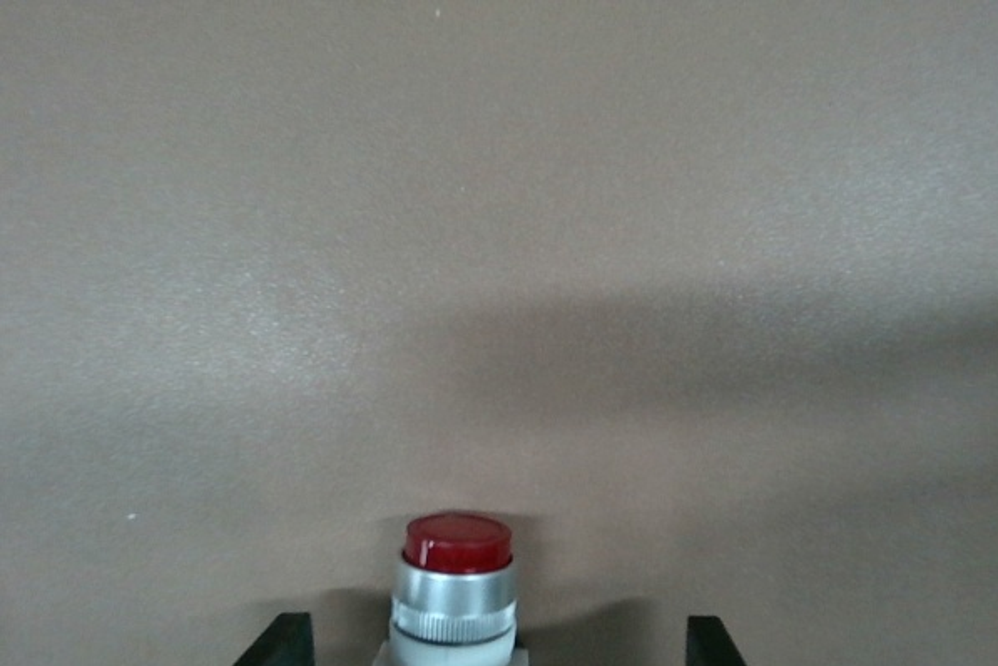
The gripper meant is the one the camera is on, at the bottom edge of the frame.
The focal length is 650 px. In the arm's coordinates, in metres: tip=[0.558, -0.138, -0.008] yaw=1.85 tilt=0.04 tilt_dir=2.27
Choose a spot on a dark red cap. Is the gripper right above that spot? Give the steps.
Dark red cap: pixel (447, 543)
Spot straight below the gripper: (499, 654)
Gap right in the image ≈ -0.009 m
Gap up in the image ≈ 0.036 m
Image right, in the arm's axes = (cos(yaw), sin(yaw)) = (cos(1.85), sin(1.85)) = (-0.276, 0.961)
Image up, in the arm's axes = (-sin(yaw), cos(yaw)) = (-0.961, -0.276)
Move = gap right · image right + gap up · image up = -0.009 · (-0.276, 0.961) + 0.036 · (-0.961, -0.276) = (-0.032, -0.019) m
Goal = tip + move = (0.558, -0.138) + (-0.032, -0.019) = (0.526, -0.157) m
Distance to move = √((-0.032)² + (-0.019)²) = 0.037 m
Lined up (within 0.02 m)? 0.037 ≥ 0.02, so no
